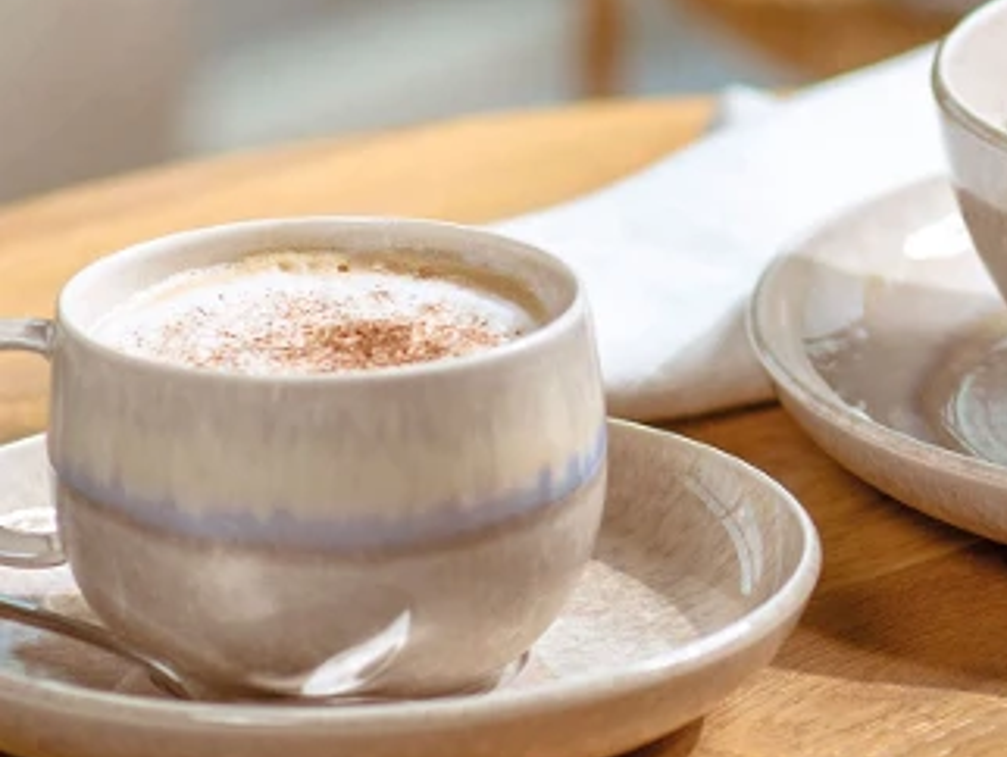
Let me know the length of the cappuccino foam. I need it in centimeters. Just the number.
7

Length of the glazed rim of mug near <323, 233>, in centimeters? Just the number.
8

